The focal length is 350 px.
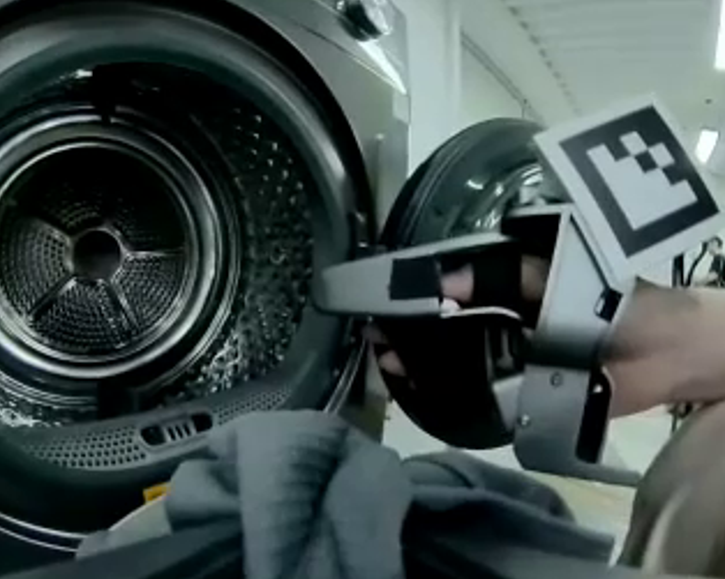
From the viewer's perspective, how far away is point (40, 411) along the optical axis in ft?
1.419

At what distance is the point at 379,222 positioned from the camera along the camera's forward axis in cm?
41.3

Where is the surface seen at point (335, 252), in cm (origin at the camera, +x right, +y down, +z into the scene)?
(-2.9, -4.2, 39.0)

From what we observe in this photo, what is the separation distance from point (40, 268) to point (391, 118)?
0.622 meters

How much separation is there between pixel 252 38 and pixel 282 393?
13.93 inches

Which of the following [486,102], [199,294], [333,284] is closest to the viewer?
[333,284]

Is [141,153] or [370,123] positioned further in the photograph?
[141,153]

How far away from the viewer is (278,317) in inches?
25.23

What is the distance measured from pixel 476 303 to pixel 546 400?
2.01 inches

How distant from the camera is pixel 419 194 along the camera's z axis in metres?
0.382

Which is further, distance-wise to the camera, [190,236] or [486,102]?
[486,102]

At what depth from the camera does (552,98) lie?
3686 mm

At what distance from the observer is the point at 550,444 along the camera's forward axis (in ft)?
0.438

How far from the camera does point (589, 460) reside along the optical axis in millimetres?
132

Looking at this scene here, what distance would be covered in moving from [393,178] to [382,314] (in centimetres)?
30.3

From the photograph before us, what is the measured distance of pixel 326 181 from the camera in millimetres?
361

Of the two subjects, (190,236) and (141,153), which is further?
(190,236)

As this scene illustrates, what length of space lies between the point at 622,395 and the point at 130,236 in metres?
0.749

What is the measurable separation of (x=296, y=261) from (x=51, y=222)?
17.94 inches

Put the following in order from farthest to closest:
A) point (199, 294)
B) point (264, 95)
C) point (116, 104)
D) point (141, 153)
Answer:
point (199, 294), point (141, 153), point (116, 104), point (264, 95)

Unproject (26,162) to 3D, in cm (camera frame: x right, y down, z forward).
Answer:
(-56.0, -24.7, 43.7)

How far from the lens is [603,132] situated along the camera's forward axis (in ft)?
0.401

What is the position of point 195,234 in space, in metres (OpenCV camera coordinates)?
(-0.356, -0.128, 0.704)
